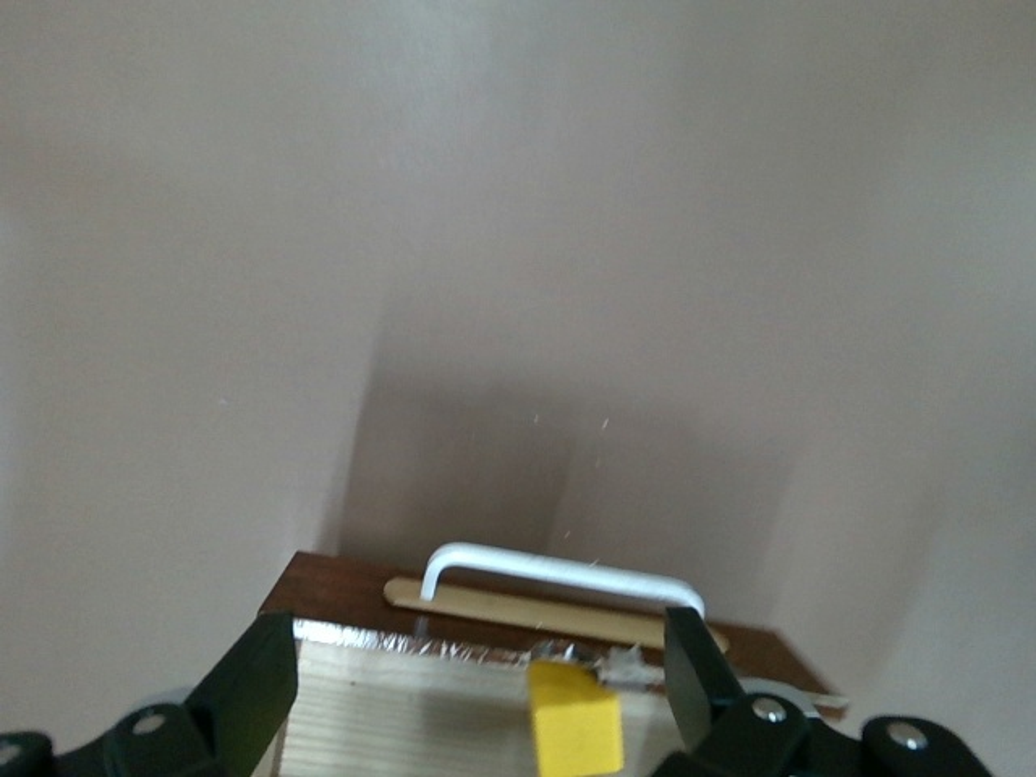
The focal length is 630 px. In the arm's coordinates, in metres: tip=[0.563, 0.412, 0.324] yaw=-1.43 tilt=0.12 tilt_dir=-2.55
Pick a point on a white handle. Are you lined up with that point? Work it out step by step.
White handle: at (458, 554)
Spot straight below the gripper: (481, 376)
Error right in the image ~ -0.014 m
Error up in the image ~ -0.073 m
Image right, in the arm's axes = (cos(yaw), sin(yaw)) = (cos(-1.43), sin(-1.43)) = (0.140, -0.990)
Image up, in the arm's axes = (-sin(yaw), cos(yaw)) = (0.990, 0.140)
Move = error right * image right + error up * image up = -0.014 * (0.140, -0.990) + (-0.073) * (0.990, 0.140) = (-0.074, 0.004) m
New position = tip + move = (0.563, 0.412) + (-0.074, 0.004) = (0.489, 0.416) m
Length of the move = sqrt((-0.074)**2 + 0.004**2) = 0.074 m
Lined up (within 0.02 m)? 0.074 >= 0.02, so no
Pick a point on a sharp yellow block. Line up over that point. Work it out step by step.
Sharp yellow block: at (577, 716)
Spot straight below the gripper: (481, 376)
Error right in the image ~ 0.050 m
Error up in the image ~ -0.161 m
Image right, in the arm's axes = (cos(yaw), sin(yaw)) = (cos(-1.43), sin(-1.43)) = (0.140, -0.990)
Image up, in the arm's axes = (-sin(yaw), cos(yaw)) = (0.990, 0.140)
Move = error right * image right + error up * image up = 0.050 * (0.140, -0.990) + (-0.161) * (0.990, 0.140) = (-0.152, -0.072) m
New position = tip + move = (0.563, 0.412) + (-0.152, -0.072) = (0.411, 0.340) m
Length of the move = sqrt((-0.152)**2 + (-0.072)**2) = 0.168 m
Already lined up (within 0.02 m)? 0.168 >= 0.02, so no
